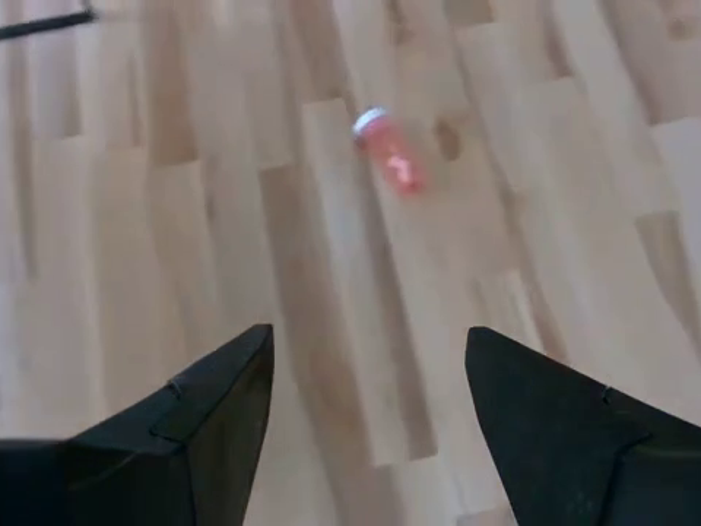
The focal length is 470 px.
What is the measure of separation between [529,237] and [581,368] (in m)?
0.099

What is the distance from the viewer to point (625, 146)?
37.0 centimetres

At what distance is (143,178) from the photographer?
364 mm

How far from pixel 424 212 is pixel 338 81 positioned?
5.14 inches

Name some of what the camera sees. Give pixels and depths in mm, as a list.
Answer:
- pink bottle (387, 149): 368 mm

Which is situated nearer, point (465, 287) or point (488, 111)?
point (465, 287)

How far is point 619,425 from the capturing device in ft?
0.212

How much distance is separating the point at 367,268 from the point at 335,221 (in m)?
0.043

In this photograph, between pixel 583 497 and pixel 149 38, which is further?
pixel 149 38

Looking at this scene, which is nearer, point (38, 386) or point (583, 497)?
point (583, 497)

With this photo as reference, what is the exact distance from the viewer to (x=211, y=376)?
76 mm

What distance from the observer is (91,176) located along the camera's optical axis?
0.365 meters

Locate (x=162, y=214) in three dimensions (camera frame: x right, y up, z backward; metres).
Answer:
(-0.144, 0.037, -0.357)

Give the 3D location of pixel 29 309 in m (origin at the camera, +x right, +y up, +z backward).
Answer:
(-0.237, -0.034, -0.339)

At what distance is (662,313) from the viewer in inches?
13.36

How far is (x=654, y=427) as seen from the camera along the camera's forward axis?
0.064 metres

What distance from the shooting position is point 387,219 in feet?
1.167

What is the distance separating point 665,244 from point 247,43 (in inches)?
14.28
